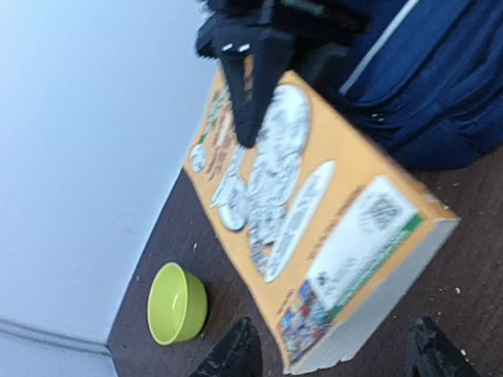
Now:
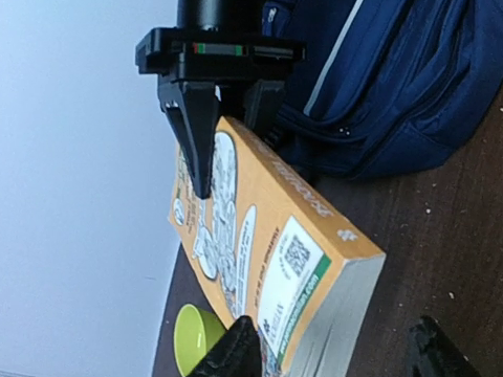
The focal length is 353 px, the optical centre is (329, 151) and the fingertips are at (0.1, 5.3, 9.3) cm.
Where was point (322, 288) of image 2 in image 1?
[411, 242]
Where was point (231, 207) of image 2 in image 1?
[293, 159]
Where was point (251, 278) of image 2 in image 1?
[310, 231]
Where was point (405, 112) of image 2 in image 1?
[446, 110]
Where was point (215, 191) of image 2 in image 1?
[264, 142]
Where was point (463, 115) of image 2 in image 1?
[499, 124]
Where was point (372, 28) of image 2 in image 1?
[426, 26]
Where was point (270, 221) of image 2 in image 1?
[353, 177]
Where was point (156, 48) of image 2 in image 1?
out of view
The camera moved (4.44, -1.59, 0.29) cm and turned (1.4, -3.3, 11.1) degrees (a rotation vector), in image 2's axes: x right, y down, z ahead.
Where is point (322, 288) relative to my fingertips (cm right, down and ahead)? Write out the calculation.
Match in image 1: (411, 242)
Lens distortion: small
With the camera's turn undone = (411, 242) rotated by (-1.4, 3.3, -11.1) degrees = (451, 233)
Disparity in x = 451 - 322 = 129 px
Pixels from centre = 451 - 329 = 122 px
Depth = (focal length * move right - pixels from centre * move ahead) / disparity = (353 * 4.44 - 122 * 0.29) / 129 = (1567.32 - 35.38) / 129 = 1531.94 / 129 = 11.9 cm
Right of the camera: about -0.3 cm
Down from the camera: about 4.8 cm
Offset = (right, down, depth) - fingertips = (-0.3, 4.8, 11.9) - (0.1, 5.3, 9.3) = (-0.4, -0.5, 2.6) cm
Would closing now pinch that exact spot? no
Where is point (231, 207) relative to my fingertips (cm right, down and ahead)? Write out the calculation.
Match in image 1: (293, 159)
Lens distortion: small
With the camera's turn undone = (293, 159) rotated by (-1.4, 3.3, -11.1) degrees = (316, 172)
Disparity in x = 316 - 231 = 85 px
Pixels from centre = 316 - 329 = -13 px
Depth = (focal length * move right - pixels from centre * move ahead) / disparity = (353 * 4.44 - (-13) * 0.29) / 85 = (1567.32 - (-3.77)) / 85 = 1571.09 / 85 = 18.5 cm
Right of the camera: about -5.3 cm
Down from the camera: about 3.0 cm
Offset = (right, down, depth) - fingertips = (-5.3, 3.0, 18.5) - (0.1, 5.3, 9.3) = (-5.4, -2.3, 9.2) cm
Would closing now pinch that exact spot? no
